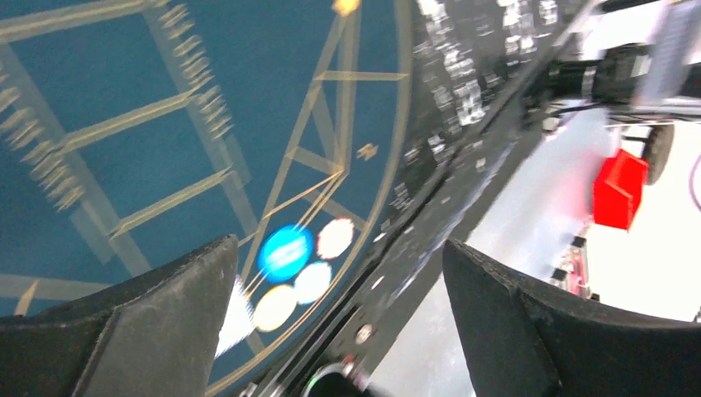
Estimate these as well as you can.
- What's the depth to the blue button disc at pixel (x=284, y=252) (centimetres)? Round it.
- 33 cm
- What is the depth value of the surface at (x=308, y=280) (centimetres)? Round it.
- 36 cm
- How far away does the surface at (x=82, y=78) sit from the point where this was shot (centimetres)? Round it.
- 21 cm
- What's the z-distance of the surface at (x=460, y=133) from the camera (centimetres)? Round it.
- 48 cm
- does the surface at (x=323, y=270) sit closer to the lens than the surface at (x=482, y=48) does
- Yep
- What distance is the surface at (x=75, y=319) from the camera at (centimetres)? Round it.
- 6 cm
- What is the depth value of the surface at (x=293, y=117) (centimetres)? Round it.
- 31 cm
